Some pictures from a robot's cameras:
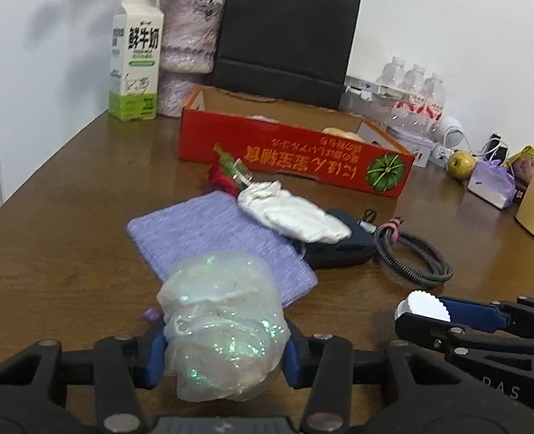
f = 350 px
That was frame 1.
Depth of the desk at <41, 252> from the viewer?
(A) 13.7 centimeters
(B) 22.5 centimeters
B
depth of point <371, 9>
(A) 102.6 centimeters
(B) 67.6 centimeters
B
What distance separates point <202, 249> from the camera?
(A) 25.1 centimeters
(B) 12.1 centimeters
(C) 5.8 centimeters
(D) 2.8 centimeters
A
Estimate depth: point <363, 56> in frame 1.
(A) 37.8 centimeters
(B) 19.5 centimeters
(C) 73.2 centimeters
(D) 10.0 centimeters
C
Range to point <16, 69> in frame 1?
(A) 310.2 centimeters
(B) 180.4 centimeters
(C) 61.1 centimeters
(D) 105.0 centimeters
C
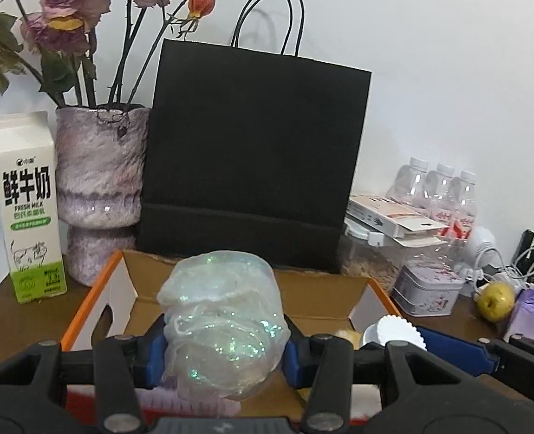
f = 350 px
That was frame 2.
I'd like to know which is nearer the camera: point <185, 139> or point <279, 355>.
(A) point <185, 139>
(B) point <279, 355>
B
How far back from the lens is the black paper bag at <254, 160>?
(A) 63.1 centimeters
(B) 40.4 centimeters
B
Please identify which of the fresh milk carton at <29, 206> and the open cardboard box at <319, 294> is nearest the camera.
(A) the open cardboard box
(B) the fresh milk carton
B
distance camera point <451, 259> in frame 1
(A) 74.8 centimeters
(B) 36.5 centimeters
B
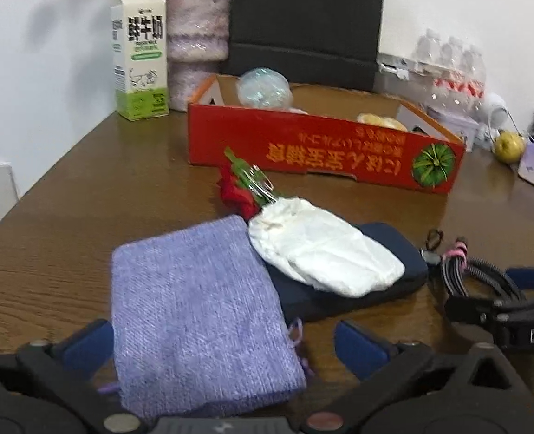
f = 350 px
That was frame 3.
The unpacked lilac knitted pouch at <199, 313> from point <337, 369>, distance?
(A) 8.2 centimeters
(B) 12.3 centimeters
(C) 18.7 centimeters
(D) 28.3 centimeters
A
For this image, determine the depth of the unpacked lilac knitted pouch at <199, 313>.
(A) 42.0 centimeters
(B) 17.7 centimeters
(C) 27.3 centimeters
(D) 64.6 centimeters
B
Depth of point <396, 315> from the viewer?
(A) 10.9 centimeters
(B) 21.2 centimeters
B
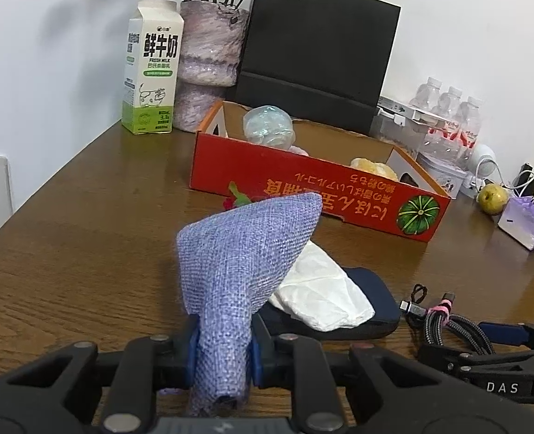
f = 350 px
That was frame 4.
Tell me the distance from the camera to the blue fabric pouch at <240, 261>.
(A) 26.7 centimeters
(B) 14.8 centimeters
B
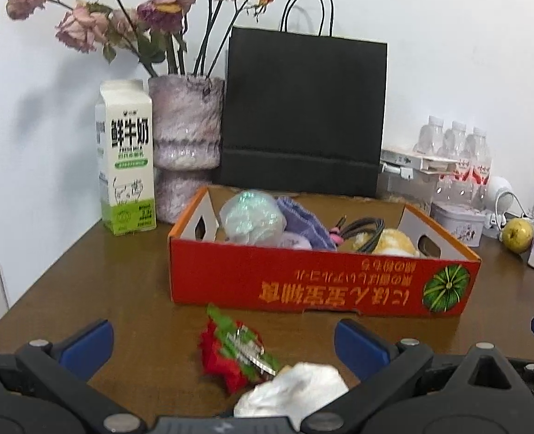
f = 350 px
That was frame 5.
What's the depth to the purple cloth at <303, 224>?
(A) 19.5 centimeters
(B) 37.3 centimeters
B
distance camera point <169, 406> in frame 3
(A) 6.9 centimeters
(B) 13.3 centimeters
B
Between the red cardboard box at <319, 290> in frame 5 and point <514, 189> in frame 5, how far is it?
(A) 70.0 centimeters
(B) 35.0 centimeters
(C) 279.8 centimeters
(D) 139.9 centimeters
A
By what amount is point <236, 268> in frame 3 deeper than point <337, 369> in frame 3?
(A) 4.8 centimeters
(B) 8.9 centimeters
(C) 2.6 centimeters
C
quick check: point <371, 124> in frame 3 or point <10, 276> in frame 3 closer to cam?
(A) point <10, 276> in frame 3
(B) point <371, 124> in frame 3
A
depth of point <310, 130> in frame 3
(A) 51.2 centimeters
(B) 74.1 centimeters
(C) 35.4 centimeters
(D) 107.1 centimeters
C
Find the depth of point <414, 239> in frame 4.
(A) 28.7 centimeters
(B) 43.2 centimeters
B
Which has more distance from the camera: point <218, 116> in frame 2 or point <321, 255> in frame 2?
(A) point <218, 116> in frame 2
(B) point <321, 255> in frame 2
B
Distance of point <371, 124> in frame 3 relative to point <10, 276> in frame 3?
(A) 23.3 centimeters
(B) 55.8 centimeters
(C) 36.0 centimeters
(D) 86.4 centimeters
C
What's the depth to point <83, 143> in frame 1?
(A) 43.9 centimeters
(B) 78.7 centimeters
A
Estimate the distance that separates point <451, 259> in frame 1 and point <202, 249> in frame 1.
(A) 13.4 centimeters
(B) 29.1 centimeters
B
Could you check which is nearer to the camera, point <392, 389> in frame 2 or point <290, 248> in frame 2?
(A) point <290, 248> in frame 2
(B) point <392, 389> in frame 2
B
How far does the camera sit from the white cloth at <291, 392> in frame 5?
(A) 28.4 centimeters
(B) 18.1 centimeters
B
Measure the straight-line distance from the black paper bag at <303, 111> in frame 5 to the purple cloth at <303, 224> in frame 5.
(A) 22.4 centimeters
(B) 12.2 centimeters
A
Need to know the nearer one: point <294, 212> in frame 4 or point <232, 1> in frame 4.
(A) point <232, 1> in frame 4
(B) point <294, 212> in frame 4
B
